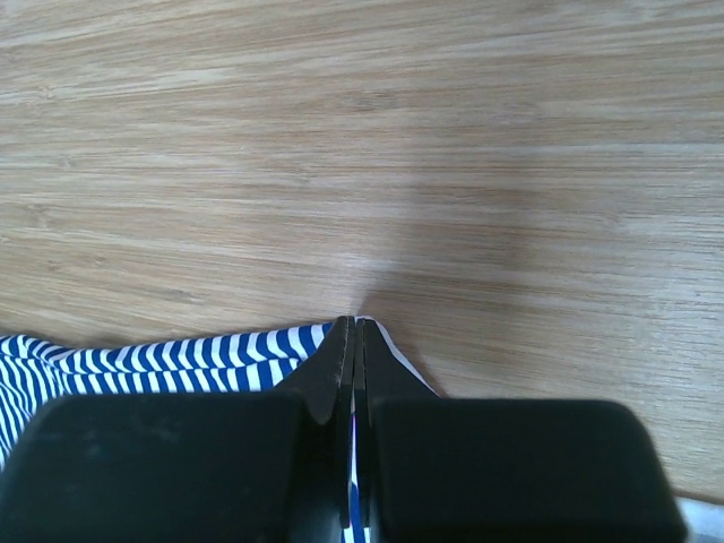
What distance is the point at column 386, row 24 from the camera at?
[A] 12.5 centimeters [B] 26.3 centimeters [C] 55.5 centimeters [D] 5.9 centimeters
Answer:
A
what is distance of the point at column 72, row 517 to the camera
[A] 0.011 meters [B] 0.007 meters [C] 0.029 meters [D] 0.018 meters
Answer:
C
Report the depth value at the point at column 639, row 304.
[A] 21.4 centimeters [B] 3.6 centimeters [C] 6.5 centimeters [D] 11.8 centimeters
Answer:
D
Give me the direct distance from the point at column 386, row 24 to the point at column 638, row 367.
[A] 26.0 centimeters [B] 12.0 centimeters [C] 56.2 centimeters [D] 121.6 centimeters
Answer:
B
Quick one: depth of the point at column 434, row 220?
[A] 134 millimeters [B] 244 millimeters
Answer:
A
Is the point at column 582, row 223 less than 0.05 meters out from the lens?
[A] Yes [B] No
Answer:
B
